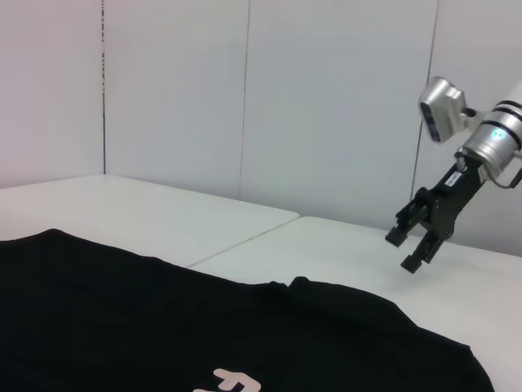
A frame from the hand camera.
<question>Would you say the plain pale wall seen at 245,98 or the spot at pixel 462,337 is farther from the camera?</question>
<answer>plain pale wall seen at 245,98</answer>
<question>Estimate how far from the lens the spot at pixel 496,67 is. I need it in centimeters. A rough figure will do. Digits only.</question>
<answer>80</answer>
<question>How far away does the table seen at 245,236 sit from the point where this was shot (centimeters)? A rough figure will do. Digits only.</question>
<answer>82</answer>
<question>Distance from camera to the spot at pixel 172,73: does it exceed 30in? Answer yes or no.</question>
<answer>Yes.</answer>
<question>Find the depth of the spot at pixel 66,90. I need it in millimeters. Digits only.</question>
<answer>1071</answer>
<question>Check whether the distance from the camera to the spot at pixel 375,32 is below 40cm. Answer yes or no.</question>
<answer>No.</answer>
